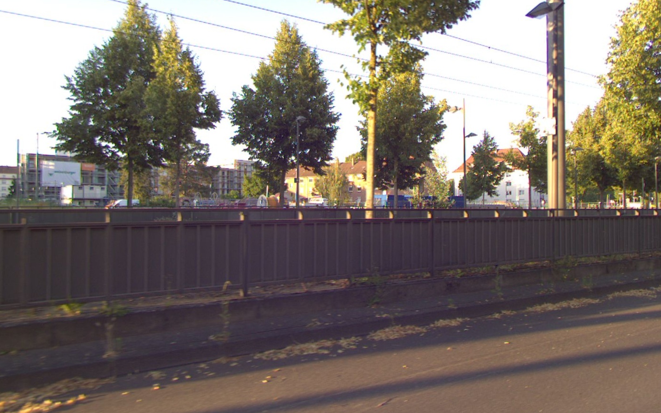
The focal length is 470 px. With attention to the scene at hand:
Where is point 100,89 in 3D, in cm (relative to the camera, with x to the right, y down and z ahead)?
(-1372, -671, 2701)

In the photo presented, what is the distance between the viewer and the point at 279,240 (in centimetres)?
546

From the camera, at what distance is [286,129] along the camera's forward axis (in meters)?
28.6

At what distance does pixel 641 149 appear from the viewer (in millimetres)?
31328

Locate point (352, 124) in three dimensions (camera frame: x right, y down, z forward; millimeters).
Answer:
(1014, -3700, 21806)

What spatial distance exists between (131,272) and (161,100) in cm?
1274

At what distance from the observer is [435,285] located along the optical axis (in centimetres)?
660

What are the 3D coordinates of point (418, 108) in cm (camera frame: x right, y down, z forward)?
(399, -432, 2135)

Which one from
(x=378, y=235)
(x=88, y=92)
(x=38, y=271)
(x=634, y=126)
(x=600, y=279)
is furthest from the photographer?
(x=88, y=92)

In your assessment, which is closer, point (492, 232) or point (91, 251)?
point (91, 251)

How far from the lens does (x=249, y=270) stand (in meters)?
5.26

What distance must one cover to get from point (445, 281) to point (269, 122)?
22718 mm

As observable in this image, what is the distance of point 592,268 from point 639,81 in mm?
5595

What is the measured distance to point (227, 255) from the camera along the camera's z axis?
5.22 metres

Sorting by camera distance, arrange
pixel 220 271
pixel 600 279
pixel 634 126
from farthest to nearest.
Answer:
1. pixel 634 126
2. pixel 600 279
3. pixel 220 271

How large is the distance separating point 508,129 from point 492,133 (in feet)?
48.3

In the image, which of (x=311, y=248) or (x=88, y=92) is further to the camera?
(x=88, y=92)

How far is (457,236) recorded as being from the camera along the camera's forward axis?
7.09 m

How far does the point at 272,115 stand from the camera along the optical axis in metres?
28.0

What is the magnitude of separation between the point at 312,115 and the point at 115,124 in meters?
11.4

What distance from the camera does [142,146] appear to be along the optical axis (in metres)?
28.2

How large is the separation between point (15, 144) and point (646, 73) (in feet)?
57.9

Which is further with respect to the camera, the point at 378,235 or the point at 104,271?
the point at 378,235
